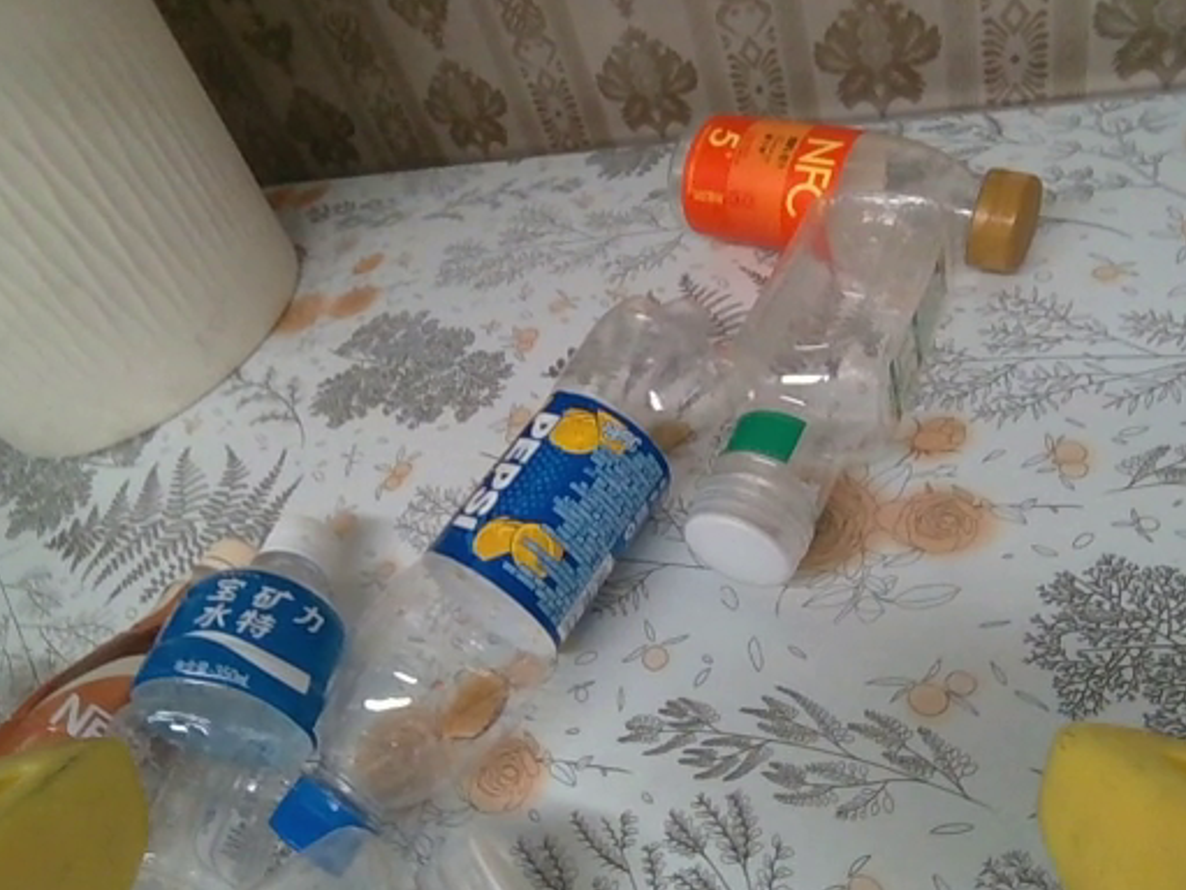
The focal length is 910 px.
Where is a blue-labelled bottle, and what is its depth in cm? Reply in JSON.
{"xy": [469, 626], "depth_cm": 28.6}
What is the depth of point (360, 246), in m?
0.595
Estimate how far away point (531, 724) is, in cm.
31.3
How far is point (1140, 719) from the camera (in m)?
0.249
